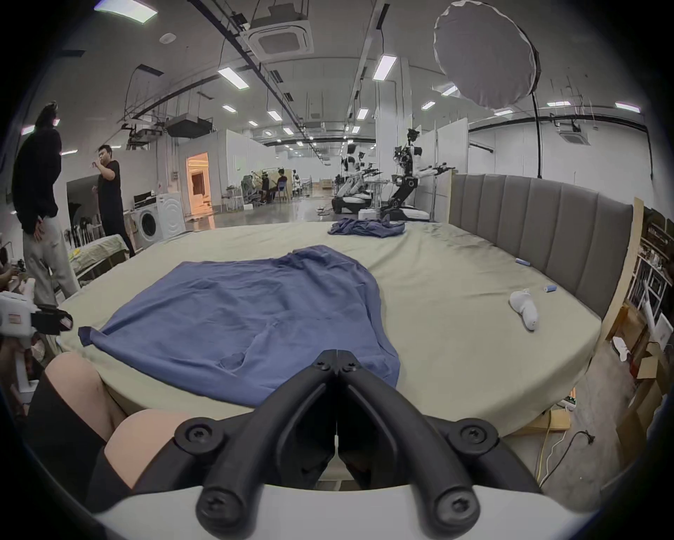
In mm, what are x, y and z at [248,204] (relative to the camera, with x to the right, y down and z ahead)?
(-2844, -2101, 5786)

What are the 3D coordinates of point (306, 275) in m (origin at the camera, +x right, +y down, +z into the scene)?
(-0.075, 0.012, 0.499)

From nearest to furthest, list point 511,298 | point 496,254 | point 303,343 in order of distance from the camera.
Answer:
point 303,343 → point 511,298 → point 496,254

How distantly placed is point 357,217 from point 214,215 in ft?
15.093

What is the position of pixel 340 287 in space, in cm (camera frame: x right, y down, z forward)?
(0.7, 3.7, 42.3)

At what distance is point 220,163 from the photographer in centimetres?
577.3

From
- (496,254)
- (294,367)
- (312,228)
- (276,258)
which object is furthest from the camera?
(312,228)

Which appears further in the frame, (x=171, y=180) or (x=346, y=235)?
(x=171, y=180)

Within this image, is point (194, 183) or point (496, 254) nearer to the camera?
point (496, 254)

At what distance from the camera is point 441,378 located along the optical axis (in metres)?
0.224

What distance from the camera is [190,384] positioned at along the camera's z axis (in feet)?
0.642

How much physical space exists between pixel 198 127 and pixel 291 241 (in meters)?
7.671

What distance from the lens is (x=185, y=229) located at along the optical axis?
2616 millimetres

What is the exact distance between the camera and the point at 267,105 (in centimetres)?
556.0

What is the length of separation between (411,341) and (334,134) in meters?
8.771

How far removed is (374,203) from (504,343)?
4.456 meters

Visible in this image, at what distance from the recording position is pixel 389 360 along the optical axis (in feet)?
0.815

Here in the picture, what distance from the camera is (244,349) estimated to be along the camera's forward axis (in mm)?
272

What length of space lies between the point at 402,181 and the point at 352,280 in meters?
2.626

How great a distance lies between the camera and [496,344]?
0.261 metres

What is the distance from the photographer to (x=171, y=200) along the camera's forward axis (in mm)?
2184

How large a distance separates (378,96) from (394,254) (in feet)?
22.760
